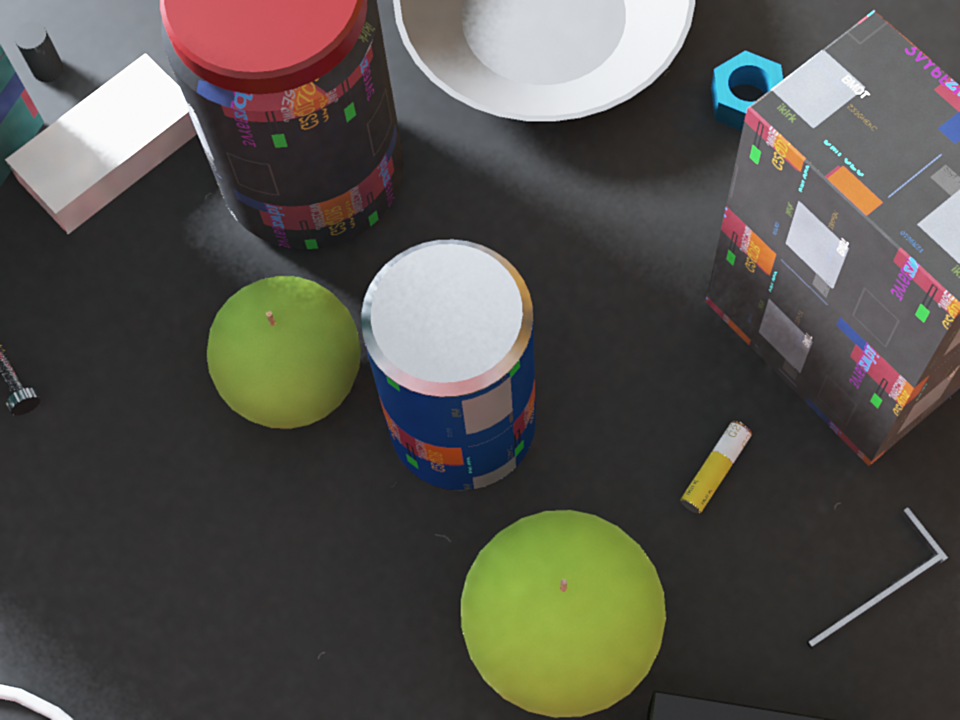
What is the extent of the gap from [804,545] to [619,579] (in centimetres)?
11.5

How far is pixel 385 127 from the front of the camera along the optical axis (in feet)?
2.283

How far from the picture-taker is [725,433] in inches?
27.31

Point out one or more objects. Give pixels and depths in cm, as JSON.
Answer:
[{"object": "hex key", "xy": [890, 588], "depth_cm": 66.8}, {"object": "block", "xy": [104, 144], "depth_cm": 75.0}]

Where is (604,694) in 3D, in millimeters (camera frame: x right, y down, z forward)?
(48, 130, 607)

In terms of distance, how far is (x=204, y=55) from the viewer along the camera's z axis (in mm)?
615

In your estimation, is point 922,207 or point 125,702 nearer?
point 922,207

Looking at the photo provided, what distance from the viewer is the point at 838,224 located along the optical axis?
57.2 cm

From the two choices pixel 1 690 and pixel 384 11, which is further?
pixel 384 11

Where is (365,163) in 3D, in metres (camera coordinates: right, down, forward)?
(-0.051, -0.087, 0.695)

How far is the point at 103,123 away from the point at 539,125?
21.1 centimetres

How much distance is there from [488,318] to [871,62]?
170 mm

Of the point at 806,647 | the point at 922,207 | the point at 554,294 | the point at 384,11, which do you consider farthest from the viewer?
the point at 384,11

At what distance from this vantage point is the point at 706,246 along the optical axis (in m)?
0.739

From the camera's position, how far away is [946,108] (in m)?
0.568

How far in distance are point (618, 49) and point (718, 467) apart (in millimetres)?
224

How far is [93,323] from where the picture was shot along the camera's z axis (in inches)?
28.99

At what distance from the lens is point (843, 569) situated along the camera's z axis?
26.61 inches
